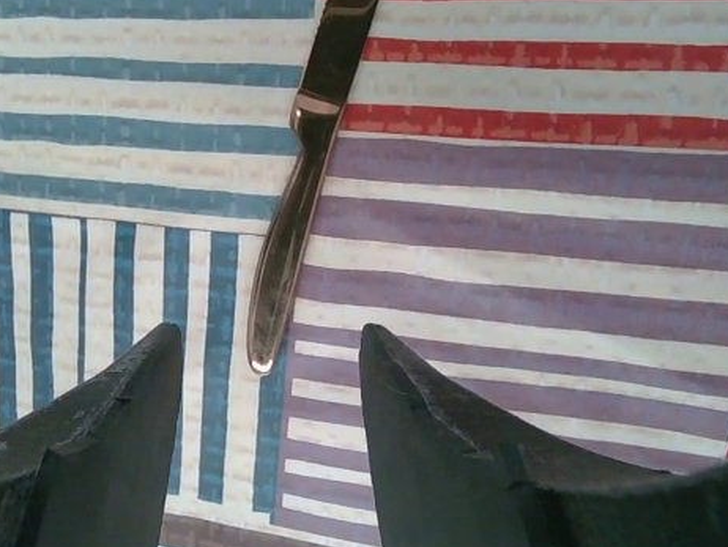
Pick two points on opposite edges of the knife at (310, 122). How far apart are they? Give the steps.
Physical size ≈ 1.8 cm
Edges: (290, 117), (336, 130)
Size in pixels = √((336 - 290)² + (130 - 117)²) = 48 px
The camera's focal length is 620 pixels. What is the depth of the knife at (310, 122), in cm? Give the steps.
Distance from the camera = focal length · physical size / size in pixels = 620 · 1.8 / 48 = 23.2 cm
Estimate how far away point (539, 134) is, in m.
0.22
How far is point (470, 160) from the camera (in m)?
0.23
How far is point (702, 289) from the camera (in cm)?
21.7
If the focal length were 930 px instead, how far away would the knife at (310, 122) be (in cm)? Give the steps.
Distance from the camera = focal length · physical size / size in pixels = 930 · 1.8 / 48 = 34.9 cm
